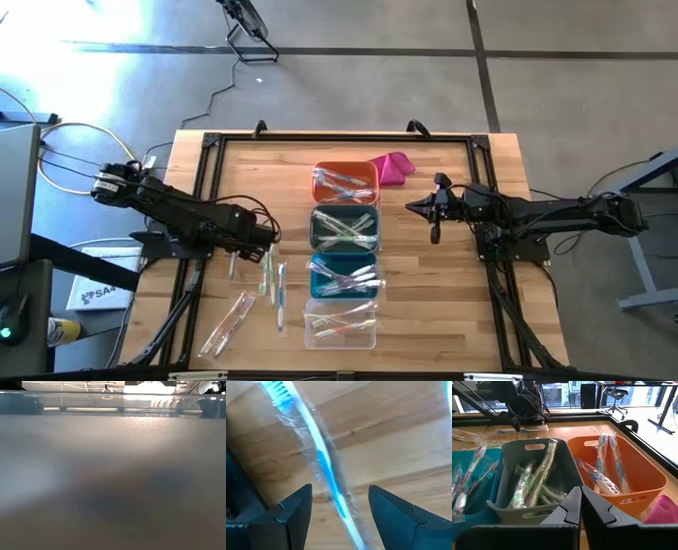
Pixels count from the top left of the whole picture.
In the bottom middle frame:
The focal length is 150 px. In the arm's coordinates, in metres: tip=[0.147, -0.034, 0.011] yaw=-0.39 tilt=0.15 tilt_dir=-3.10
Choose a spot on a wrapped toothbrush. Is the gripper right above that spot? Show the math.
Wrapped toothbrush: pixel (324, 469)
Where the gripper would land: (340, 481)
Offset right in the image ≈ -0.014 m
Offset up in the image ≈ 0.010 m
Image right, in the arm's axes = (cos(yaw), sin(yaw)) = (cos(-0.39), sin(-0.39)) = (0.925, -0.380)
Image up, in the arm's axes = (-sin(yaw), cos(yaw)) = (0.380, 0.925)
Move = offset right × image right + offset up × image up = -0.014 × (0.925, -0.380) + 0.010 × (0.380, 0.925) = (-0.009, 0.015) m
Target = tip + move = (0.147, -0.034) + (-0.009, 0.015) = (0.138, -0.019) m
Length of the move = √((-0.009)² + 0.015²) = 0.017 m
Lined up (within 0.02 m)? 0.017 < 0.02, so yes
